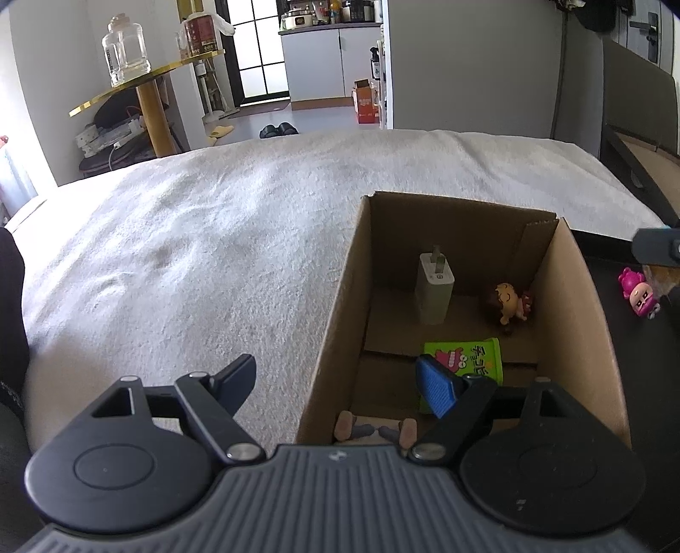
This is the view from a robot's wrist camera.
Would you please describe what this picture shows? A gripper is positioned over an open cardboard box with a few small items inside, set by a white cloth-covered surface in a home, with a kitchen area in the background.
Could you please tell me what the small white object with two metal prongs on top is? A plug-in charger
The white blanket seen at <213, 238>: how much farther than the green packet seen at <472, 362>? Roughly 0.207 m
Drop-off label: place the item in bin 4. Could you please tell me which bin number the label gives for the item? Bin 4
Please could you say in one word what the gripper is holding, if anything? Nothing
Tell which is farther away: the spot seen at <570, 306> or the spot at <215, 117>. The spot at <215, 117>
